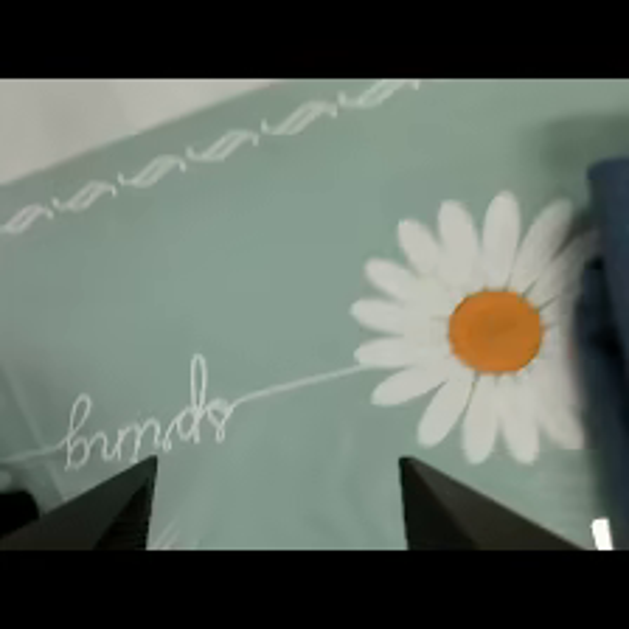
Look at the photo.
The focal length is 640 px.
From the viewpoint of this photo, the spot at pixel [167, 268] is 0.317 m away.
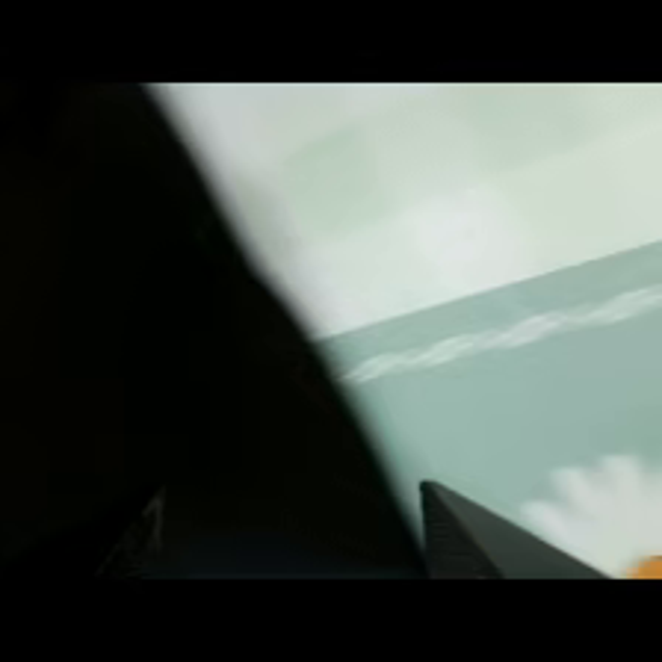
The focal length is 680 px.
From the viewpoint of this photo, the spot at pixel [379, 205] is 0.285 m away.
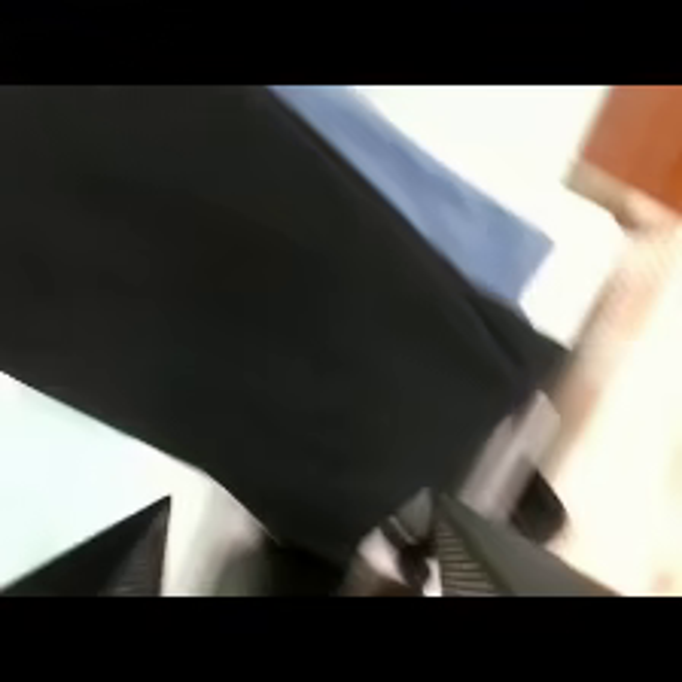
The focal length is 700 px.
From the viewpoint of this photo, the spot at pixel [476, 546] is 0.159 m away.
